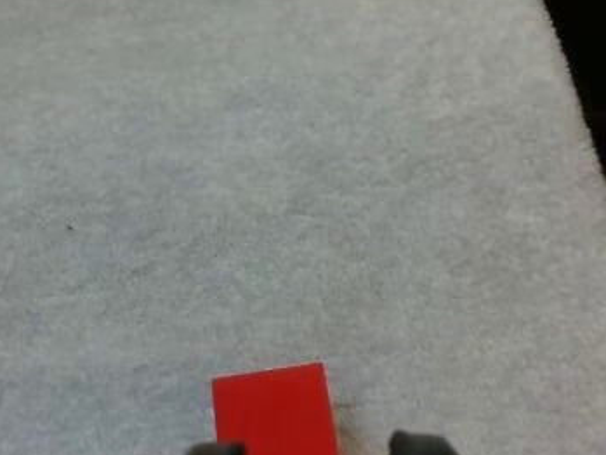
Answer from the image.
In this picture, how far from the camera is the red cube @ (x=280, y=441)?
Answer: The camera is 0.343 m from the red cube @ (x=280, y=441).
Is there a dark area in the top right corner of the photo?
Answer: Yes, there is.
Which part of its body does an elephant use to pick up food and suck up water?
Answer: An elephant uses its trunk.
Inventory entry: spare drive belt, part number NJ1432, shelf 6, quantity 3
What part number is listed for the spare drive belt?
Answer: NJ1432
Pixel (x=268, y=158) from the red cube @ (x=280, y=441), distance?
Answer: ~0.171 m
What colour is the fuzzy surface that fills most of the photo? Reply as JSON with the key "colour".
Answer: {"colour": "light grey"}
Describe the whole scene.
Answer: A light grey, fuzzy surface fills most of the view, with a bright red, square-looking object at the bottom edge. Two blurry dark shapes, probably the gripper's fingertips, show at the bottom, and the top right corner is dark.
Which sits closer to the camera, pixel (x=250, y=238) or pixel (x=243, y=428), in this frame?
Answer: That would be pixel (x=243, y=428).
